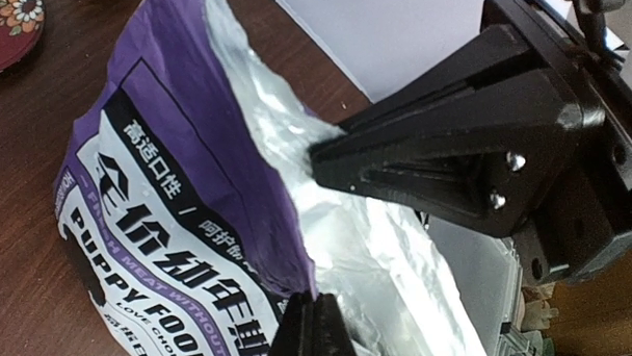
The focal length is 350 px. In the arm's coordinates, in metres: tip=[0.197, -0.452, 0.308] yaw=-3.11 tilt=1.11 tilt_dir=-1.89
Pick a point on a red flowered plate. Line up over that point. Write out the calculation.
Red flowered plate: pixel (14, 31)
Spot straight below the gripper: (147, 308)
Error right in the picture ≈ -0.247 m
Error up in the picture ≈ 0.254 m
Picture right, in the arm's axes = (cos(yaw), sin(yaw)) = (cos(-3.11), sin(-3.11)) = (-1.000, -0.032)
Picture up, in the arm's axes = (-sin(yaw), cos(yaw)) = (0.032, -1.000)
Move = error right · picture right + error up · picture up = -0.247 · (-1.000, -0.032) + 0.254 · (0.032, -1.000) = (0.255, -0.246) m
New position = tip + move = (0.197, -0.452) + (0.255, -0.246) = (0.452, -0.698) m
Length of the move = √(0.255² + (-0.246)²) = 0.354 m
Lined up before moving (within 0.02 m)? 0.354 ≥ 0.02, so no
